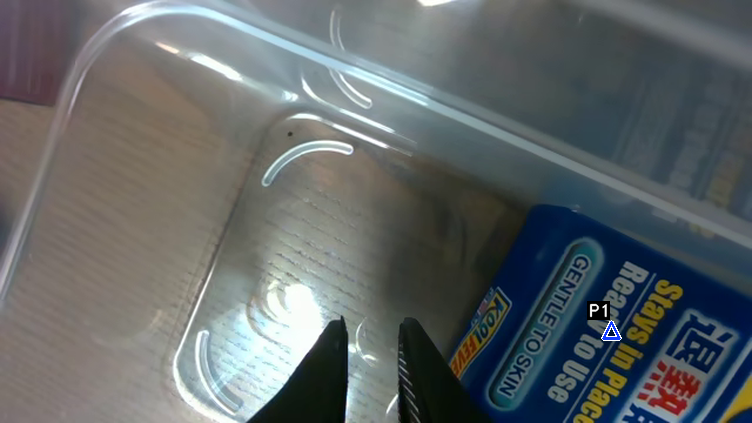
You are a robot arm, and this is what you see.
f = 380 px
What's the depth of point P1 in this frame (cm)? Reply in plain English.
From the lens, point P1 is about 10.8 centimeters away.
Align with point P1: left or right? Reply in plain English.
The lateral correction needed for point P1 is to the right.
